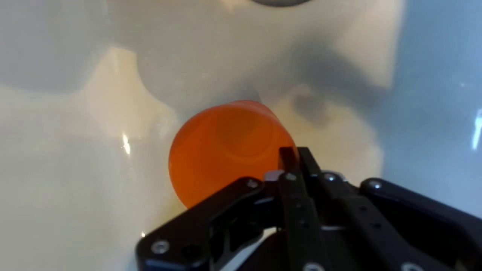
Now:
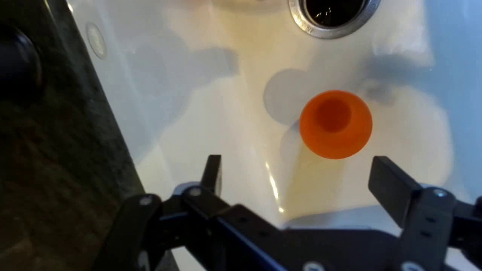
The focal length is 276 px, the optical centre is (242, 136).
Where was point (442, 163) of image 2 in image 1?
hidden
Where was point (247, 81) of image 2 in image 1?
[125, 29]
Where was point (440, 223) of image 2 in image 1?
on the gripper
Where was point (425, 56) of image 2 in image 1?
[384, 71]
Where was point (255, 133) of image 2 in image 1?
[126, 113]
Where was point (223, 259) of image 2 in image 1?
on the gripper
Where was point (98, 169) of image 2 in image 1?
out of view
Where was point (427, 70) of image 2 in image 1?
[379, 91]
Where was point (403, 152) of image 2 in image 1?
hidden
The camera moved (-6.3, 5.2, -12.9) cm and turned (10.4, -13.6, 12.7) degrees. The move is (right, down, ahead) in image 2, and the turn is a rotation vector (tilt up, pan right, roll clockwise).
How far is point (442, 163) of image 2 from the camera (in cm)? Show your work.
Match in image 1: hidden, so can't triangulate
Estimated depth ~ 35.5 cm
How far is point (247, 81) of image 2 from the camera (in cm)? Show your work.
Match in image 1: (125, 29)
Lens distortion: small
Corrected for the turn = (125, 29) rotated by (-10.4, 13.6, -12.7) degrees = (187, 107)
Parallax in x = 187 - 247 = -60 px
Pixels from centre = 187 - 242 = -55 px
Depth = (focal length * move right - pixels from centre * move ahead) / parallax = (276 * (-6.3) - (-55) * (-12.9)) / (-60) = (-1738.8 - 709.5) / (-60) = -2448.3 / (-60) = 40.8 cm
